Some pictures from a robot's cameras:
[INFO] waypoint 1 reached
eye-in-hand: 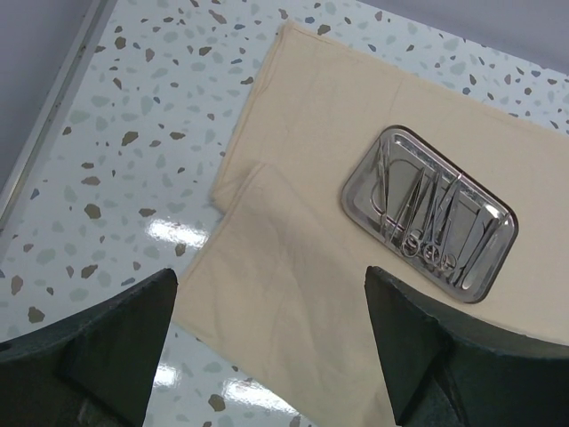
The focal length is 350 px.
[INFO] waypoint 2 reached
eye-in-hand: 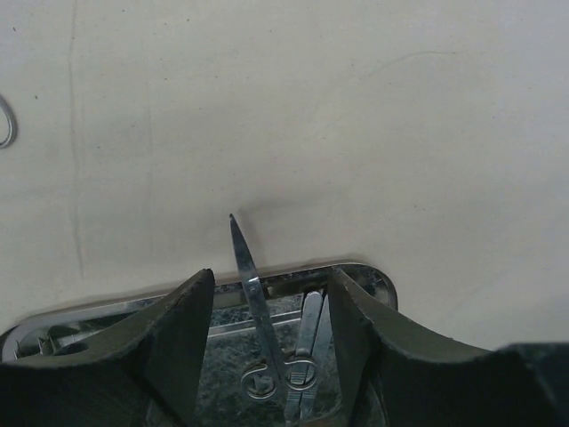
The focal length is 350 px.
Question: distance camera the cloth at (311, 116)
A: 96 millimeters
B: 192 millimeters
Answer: B

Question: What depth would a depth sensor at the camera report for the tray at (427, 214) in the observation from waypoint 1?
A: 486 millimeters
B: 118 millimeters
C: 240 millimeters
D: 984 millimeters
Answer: A

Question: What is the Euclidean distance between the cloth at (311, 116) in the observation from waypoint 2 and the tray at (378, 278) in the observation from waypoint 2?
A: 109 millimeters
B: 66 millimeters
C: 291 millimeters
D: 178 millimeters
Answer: A

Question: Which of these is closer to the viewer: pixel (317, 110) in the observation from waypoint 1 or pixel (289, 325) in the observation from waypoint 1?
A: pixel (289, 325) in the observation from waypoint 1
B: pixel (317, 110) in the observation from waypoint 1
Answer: A

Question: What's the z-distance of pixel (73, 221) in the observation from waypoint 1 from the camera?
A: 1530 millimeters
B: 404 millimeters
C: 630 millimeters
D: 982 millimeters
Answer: B

